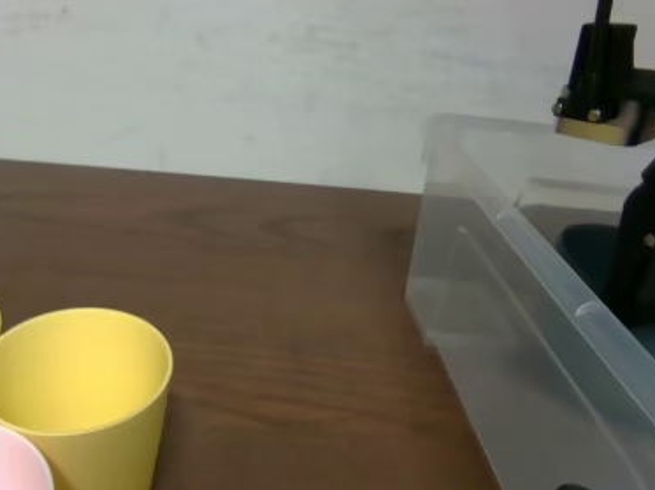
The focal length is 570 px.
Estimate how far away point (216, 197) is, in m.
0.563
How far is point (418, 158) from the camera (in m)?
0.599
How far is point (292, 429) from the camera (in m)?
0.332
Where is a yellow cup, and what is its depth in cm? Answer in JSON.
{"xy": [76, 369], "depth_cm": 27.4}
